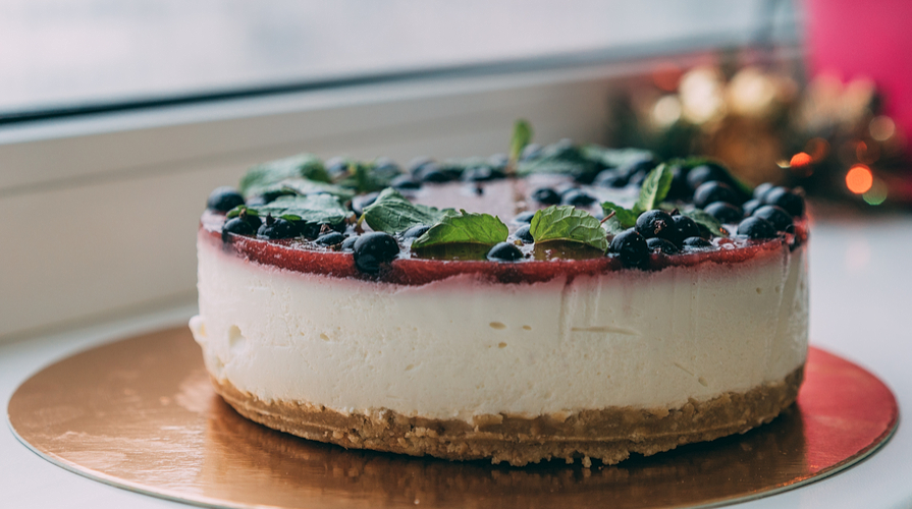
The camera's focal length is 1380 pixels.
The vector from the round cake near 506,304 to the white cream layer near 501,339 has a length of 1.2 cm.
The overall length of the round cake works out to 20.1 cm.
Tip to tip, the white cream layer measures about 19.9 cm.
In camera coordinates, the white cream layer has a depth of 44.2 cm.
